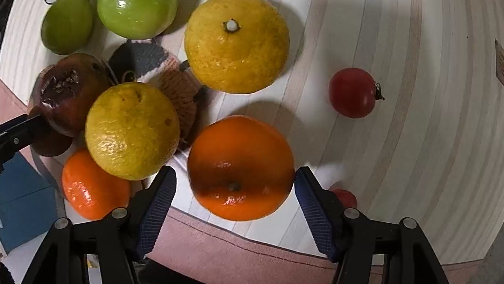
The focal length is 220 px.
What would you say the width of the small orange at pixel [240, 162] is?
5.4 centimeters
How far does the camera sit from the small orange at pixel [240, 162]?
9.6 centimeters
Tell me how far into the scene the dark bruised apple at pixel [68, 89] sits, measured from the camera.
11.6 centimeters
